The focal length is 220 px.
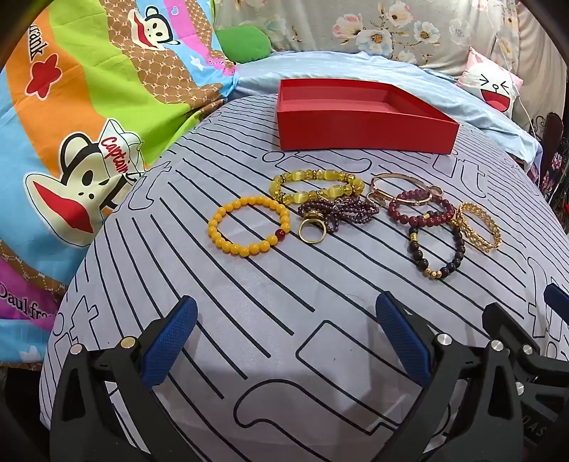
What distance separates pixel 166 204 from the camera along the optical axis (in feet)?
0.649

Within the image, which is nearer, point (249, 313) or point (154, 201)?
point (249, 313)

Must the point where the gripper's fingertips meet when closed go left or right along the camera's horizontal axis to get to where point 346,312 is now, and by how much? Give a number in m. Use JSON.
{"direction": "right", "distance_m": 0.037}

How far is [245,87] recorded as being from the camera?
0.505 meters

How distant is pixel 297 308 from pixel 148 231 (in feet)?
0.490

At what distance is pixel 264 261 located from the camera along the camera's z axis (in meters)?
0.148

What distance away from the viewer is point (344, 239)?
0.512 ft

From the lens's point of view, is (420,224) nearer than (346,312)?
No

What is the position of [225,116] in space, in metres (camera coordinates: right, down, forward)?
(-0.110, -0.215, 0.359)

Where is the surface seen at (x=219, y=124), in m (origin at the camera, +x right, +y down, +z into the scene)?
(-0.109, -0.180, 0.326)

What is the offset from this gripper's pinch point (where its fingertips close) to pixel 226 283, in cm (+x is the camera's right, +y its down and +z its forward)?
(-3.8, 0.0, 0.8)

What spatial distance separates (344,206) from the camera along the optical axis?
16.5 cm

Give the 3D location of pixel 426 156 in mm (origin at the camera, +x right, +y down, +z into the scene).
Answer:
(181, -94, 224)

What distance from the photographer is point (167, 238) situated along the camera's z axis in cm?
16.7

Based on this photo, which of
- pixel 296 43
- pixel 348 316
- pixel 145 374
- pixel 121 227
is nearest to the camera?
pixel 145 374

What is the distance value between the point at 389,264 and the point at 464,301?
0.067 meters

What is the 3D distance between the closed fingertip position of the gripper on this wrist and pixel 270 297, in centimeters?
1.0

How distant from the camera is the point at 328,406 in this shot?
0.084 metres

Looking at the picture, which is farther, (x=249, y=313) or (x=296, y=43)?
(x=296, y=43)

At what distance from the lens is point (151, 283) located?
5.47 inches

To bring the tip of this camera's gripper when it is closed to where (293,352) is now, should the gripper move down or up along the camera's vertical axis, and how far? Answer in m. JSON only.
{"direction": "down", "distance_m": 0.032}

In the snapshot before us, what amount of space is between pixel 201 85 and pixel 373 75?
0.497 m

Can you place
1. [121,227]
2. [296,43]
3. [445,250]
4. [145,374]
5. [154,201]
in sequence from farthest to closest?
1. [296,43]
2. [154,201]
3. [121,227]
4. [445,250]
5. [145,374]

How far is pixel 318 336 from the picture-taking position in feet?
0.366

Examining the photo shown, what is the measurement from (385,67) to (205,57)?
0.792 metres

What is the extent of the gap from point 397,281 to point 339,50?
4.496ft

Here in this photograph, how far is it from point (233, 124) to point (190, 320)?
0.312m
